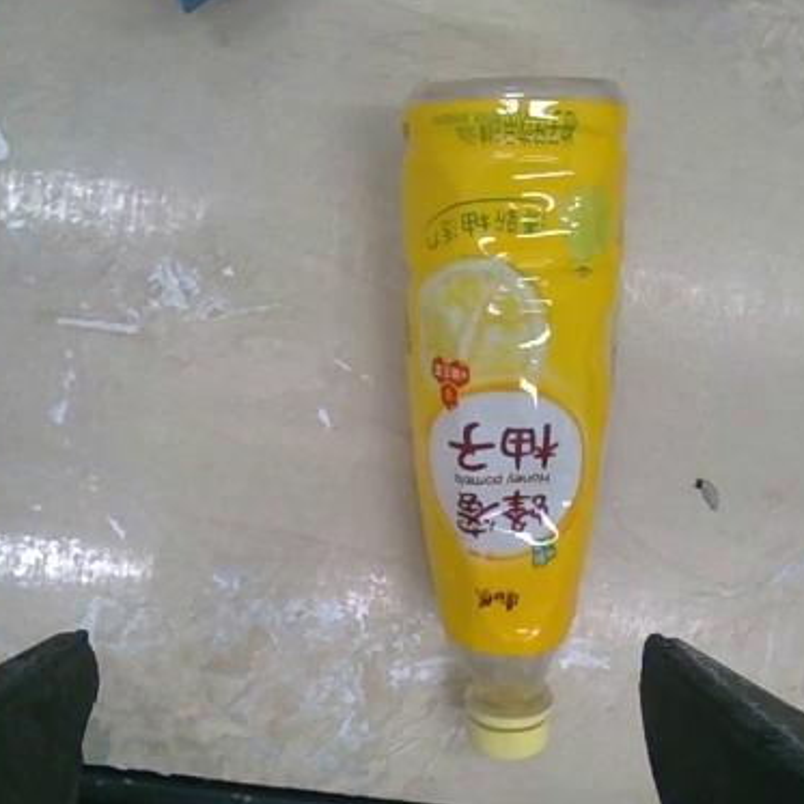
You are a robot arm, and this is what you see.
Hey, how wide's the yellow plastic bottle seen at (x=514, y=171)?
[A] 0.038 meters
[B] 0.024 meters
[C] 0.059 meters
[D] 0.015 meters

[C] 0.059 meters

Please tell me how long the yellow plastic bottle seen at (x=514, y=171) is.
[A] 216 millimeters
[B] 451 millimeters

[A] 216 millimeters

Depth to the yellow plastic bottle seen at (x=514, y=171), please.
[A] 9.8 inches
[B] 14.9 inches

[A] 9.8 inches

